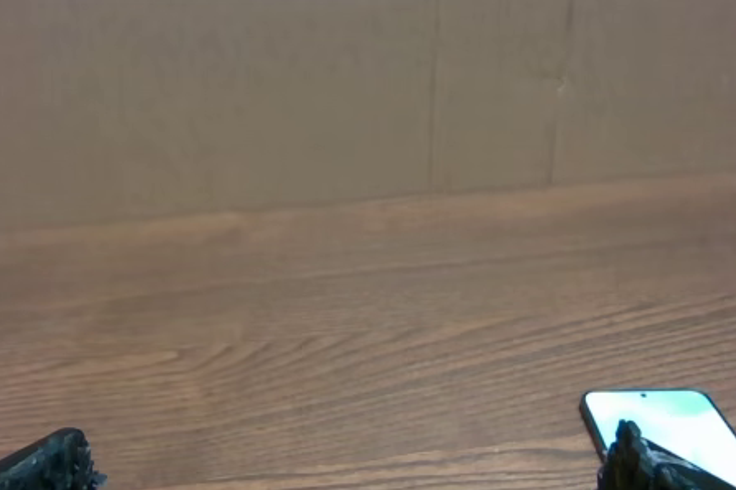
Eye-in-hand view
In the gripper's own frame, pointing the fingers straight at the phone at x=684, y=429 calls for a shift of 186 mm right and 141 mm down.
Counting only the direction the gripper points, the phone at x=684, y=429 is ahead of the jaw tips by 160 mm.
